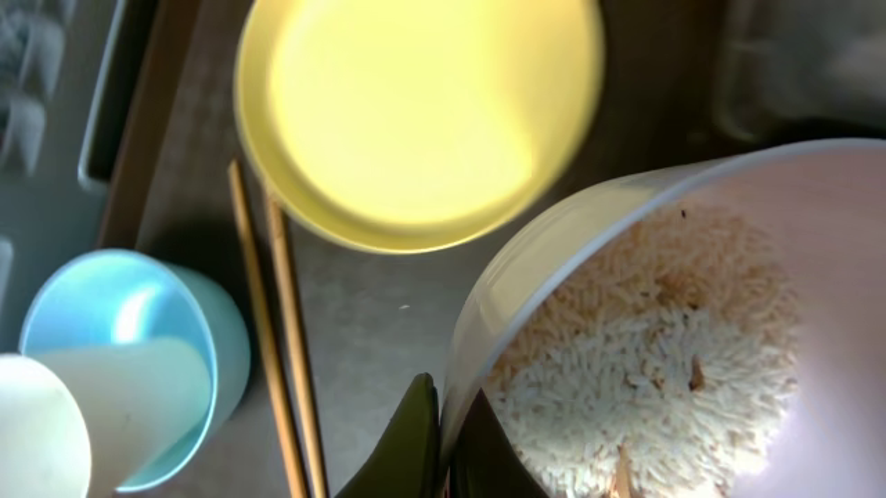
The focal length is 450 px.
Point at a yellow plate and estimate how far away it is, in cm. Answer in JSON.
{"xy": [417, 101], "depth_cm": 24.0}
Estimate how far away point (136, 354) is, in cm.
22.6
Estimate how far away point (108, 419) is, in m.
0.19
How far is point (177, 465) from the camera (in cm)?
21.4
